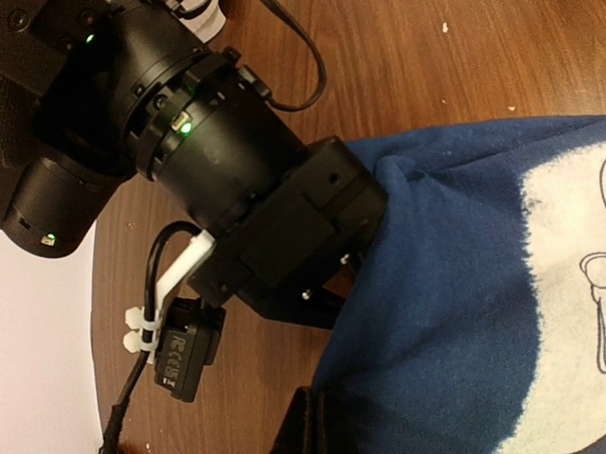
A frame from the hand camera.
How much distance separates the camera from the spot at (200, 63)?
Options: 0.046 metres | 0.098 metres
Answer: 0.098 metres
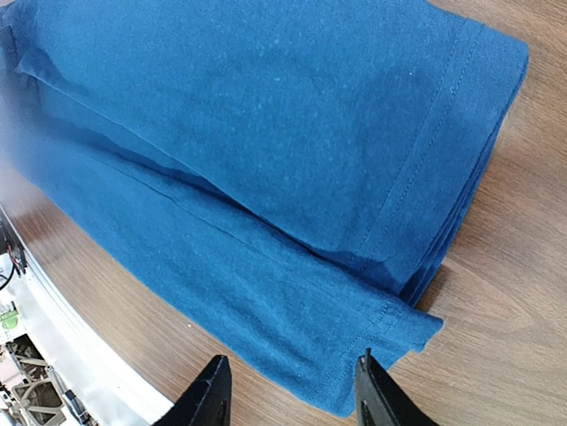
How much distance separates the camera from the spot at (416, 298)?
Options: 0.072 metres | 0.122 metres
Answer: 0.122 metres
